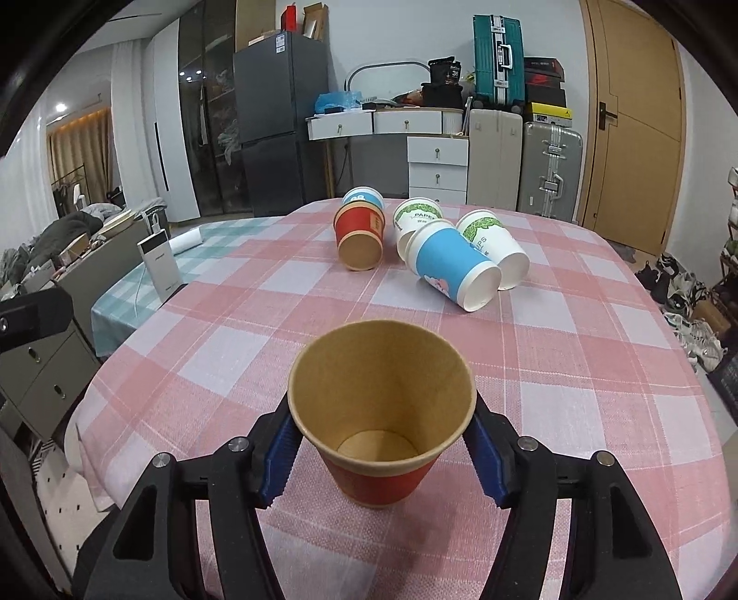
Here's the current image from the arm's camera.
Q1. I want to know how far the dark fridge is from the camera.
A1. 1.46 m

Q2. what is distance of point column 507, row 493 to the camera
A2. 0.06 m

Q3. Is point column 223, row 182 farther from the camera than point column 238, row 96, or is it the other way around?
A3. point column 223, row 182

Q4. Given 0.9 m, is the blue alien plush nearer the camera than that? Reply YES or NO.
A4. not in view

